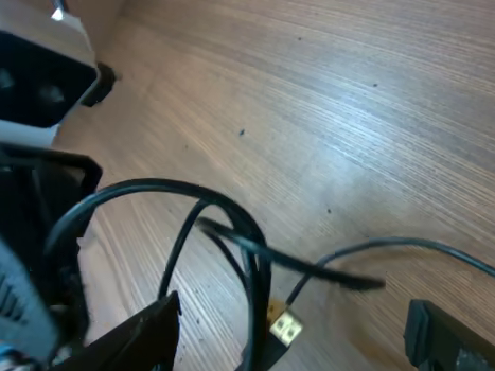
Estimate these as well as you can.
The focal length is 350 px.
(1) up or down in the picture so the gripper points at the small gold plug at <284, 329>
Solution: down
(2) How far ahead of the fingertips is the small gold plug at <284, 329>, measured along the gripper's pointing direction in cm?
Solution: ~6.3cm
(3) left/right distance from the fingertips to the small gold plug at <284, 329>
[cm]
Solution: left: 0.7cm
